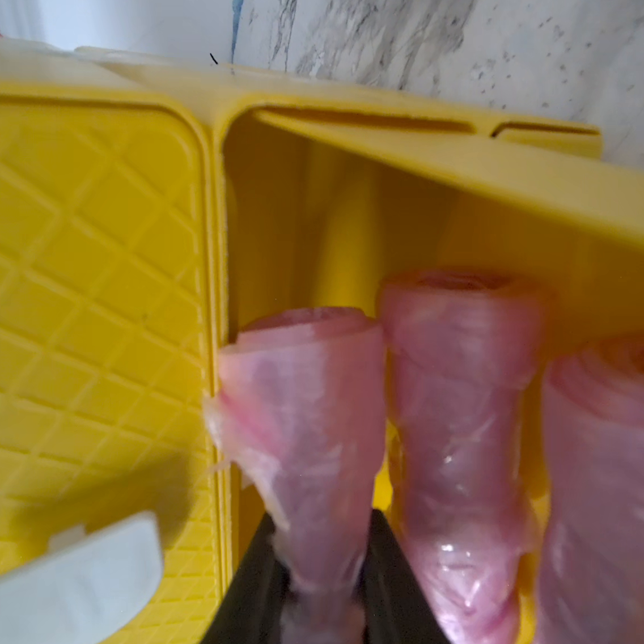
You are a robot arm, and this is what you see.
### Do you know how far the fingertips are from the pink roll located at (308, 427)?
40 millimeters

